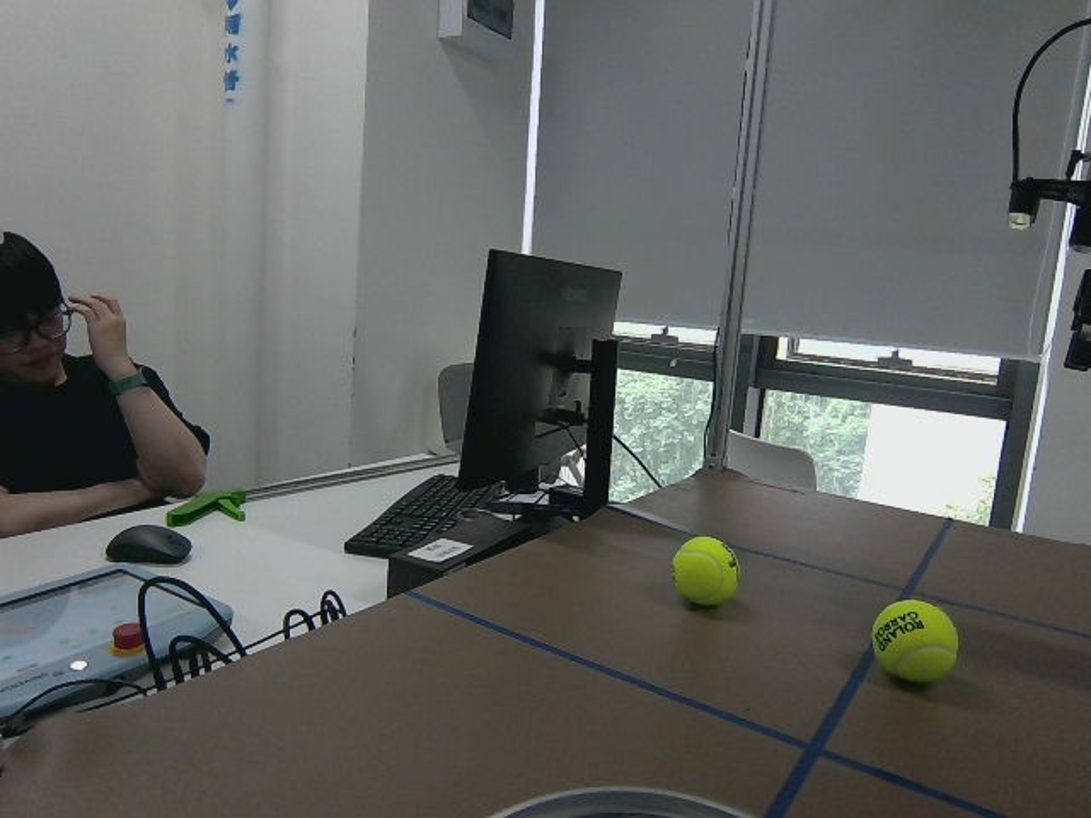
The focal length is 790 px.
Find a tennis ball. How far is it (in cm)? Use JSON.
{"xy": [914, 638], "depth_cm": 65.7}
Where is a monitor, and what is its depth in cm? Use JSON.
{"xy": [542, 382], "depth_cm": 119.8}
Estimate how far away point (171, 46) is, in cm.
235.4
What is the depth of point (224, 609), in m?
0.894
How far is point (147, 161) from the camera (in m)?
2.346
